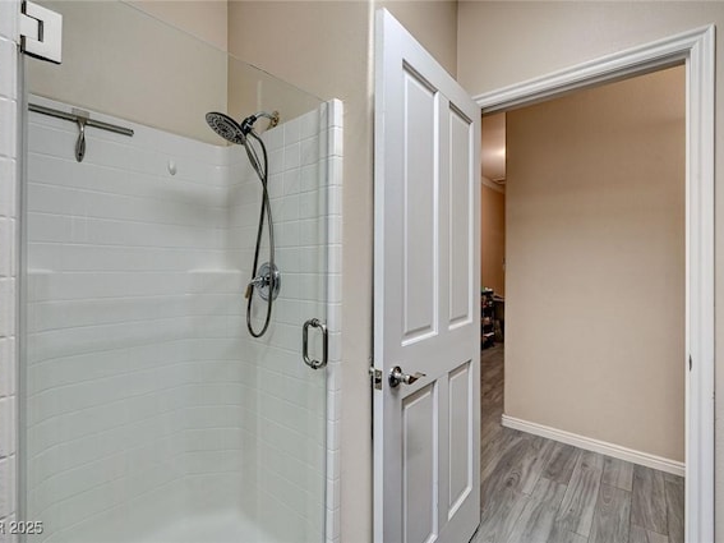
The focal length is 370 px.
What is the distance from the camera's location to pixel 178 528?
5.32 feet

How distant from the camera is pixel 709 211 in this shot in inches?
46.6

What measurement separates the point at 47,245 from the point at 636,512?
2.81 meters

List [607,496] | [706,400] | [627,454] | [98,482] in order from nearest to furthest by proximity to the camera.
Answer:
[706,400]
[98,482]
[607,496]
[627,454]

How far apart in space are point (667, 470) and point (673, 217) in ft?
5.06

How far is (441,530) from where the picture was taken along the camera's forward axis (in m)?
1.42

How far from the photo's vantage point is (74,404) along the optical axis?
4.60ft

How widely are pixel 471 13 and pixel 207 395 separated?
221cm

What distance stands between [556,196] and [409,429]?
217cm

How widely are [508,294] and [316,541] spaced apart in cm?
214

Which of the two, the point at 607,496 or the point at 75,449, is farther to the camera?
the point at 607,496

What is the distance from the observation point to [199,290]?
1.78m

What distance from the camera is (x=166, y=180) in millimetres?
1688

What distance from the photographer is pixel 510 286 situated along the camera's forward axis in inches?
112

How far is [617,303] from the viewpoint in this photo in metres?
2.37

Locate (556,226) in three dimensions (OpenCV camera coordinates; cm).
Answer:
(142, -33, 263)

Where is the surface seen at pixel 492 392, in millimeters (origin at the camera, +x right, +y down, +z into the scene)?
(1278, 1184, 3551)

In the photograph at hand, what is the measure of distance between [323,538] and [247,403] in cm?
66

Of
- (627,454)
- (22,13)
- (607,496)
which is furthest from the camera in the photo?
(627,454)

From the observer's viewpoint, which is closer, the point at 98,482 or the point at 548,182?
the point at 98,482

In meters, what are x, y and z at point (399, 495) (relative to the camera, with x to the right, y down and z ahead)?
(0.12, 0.72, 1.18)

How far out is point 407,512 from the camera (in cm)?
124
